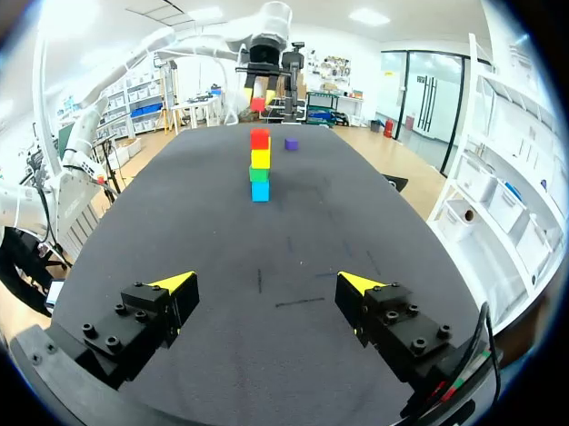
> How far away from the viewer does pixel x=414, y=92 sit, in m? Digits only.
2.941
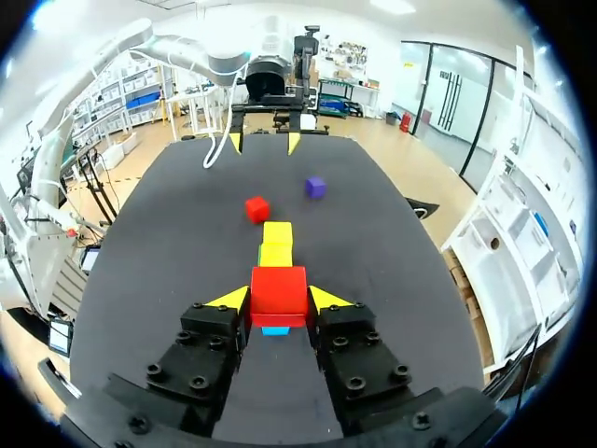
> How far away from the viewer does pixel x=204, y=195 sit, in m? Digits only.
0.387
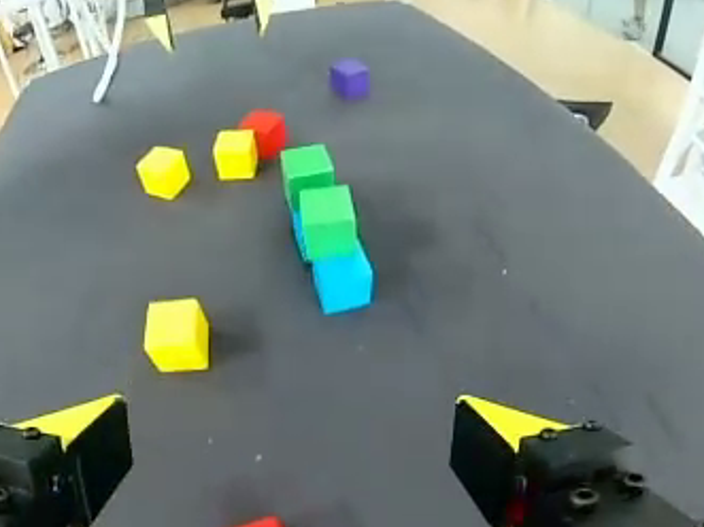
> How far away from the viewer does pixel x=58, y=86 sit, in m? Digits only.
0.530
